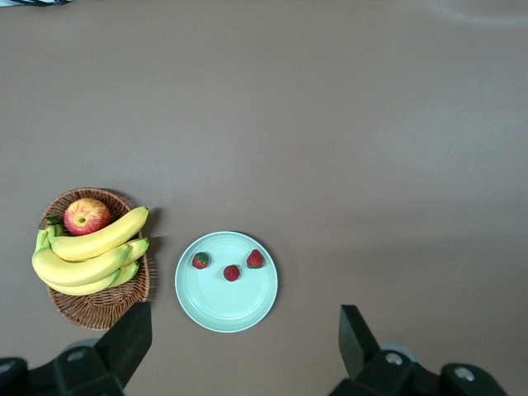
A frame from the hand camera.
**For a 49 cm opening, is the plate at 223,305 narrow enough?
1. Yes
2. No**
1.

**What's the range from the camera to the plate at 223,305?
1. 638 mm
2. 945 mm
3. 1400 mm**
1.

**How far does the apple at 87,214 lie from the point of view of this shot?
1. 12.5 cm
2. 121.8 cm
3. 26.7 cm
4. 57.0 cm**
4.

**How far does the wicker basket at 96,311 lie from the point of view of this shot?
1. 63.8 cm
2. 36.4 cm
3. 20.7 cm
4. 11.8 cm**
1.

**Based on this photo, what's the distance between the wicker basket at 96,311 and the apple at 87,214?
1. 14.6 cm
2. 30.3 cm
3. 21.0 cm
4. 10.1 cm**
3.

